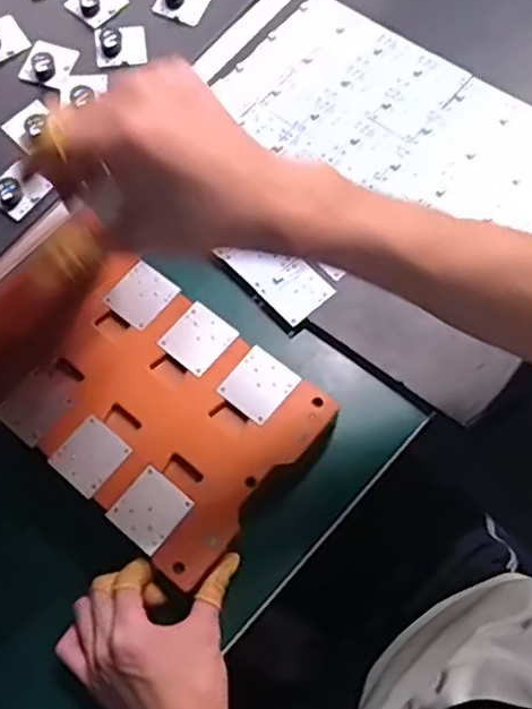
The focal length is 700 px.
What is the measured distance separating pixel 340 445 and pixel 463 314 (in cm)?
18.9

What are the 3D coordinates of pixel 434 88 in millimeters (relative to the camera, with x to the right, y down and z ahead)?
(150, -238, 647)

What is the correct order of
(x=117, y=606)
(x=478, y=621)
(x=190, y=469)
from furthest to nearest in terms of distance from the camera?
1. (x=478, y=621)
2. (x=190, y=469)
3. (x=117, y=606)

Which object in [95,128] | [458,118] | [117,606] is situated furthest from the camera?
[458,118]

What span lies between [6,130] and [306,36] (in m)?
0.297

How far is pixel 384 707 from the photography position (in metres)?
0.538

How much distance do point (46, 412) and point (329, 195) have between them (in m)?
0.280

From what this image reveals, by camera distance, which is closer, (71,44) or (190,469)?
(190,469)

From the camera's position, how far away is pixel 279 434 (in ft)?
1.666

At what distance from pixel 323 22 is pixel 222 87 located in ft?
0.403

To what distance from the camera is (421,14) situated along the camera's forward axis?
2.440 ft

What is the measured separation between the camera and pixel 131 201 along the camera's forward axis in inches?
12.88

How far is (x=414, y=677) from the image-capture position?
53.2 centimetres

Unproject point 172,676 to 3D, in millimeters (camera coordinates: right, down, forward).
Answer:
(-58, 200, 430)

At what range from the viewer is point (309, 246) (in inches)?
13.81

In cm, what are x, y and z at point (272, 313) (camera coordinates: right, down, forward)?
(0.5, -3.3, 57.4)

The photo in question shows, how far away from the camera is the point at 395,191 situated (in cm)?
60.8

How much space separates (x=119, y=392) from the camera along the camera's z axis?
1.717 ft

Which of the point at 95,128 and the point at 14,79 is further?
the point at 14,79

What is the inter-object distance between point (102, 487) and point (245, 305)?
190 millimetres

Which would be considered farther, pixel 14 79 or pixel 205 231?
pixel 14 79

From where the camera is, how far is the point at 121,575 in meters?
0.467

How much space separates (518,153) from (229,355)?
12.16 inches
